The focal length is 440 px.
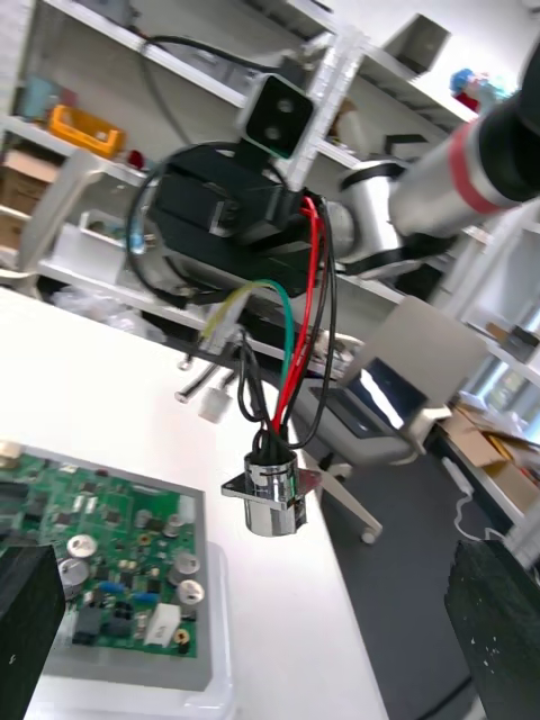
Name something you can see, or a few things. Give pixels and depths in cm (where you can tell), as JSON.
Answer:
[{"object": "socket", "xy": [270, 495]}, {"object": "board", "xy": [101, 551], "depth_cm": 30.5}]

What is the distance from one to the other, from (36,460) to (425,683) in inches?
63.40

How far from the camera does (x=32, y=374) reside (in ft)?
2.194

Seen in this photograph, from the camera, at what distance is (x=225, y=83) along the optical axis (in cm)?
220.0

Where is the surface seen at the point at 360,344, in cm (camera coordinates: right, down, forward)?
(44.5, -6.4, 208.7)

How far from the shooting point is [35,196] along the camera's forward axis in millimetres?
2276

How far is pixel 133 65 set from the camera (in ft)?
7.988

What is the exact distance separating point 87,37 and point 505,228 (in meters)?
2.572

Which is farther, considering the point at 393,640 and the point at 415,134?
the point at 415,134

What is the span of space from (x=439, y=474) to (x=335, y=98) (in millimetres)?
2328

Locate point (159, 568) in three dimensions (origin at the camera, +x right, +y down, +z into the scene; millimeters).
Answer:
(-77, 151, 315)

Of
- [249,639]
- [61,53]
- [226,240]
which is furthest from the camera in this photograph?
[61,53]

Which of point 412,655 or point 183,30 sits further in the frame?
point 183,30

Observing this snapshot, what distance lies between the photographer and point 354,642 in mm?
520

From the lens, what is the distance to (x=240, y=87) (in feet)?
7.354

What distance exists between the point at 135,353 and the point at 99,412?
231 millimetres

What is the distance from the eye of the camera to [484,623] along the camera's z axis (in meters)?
0.086

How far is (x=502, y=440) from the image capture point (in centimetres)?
299.7
